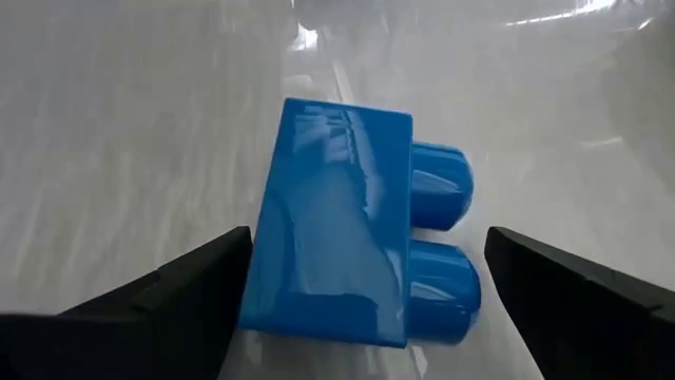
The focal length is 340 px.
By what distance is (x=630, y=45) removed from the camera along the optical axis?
0.559 feet

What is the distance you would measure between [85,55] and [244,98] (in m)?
0.072

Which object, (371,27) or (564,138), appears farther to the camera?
(371,27)

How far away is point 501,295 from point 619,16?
17.7 centimetres

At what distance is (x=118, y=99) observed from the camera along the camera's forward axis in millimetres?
136

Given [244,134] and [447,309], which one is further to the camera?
[244,134]

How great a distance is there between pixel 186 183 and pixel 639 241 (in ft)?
0.549

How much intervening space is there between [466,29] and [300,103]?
4.48 inches

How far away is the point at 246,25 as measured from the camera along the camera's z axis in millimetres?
158

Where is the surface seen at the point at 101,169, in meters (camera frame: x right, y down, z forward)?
(-0.085, -0.008, 0.123)

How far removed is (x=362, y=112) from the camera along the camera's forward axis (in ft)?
0.327

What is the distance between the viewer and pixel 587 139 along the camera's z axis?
0.471ft

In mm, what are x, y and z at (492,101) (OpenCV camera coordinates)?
(68, -39, 149)

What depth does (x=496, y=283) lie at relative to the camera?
0.104 metres

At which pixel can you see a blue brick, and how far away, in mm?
(343,263), 81 mm

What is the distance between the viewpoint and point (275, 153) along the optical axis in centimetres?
9.3

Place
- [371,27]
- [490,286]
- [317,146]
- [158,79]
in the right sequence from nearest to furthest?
[317,146] → [490,286] → [158,79] → [371,27]

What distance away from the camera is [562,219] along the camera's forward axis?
12.7 centimetres
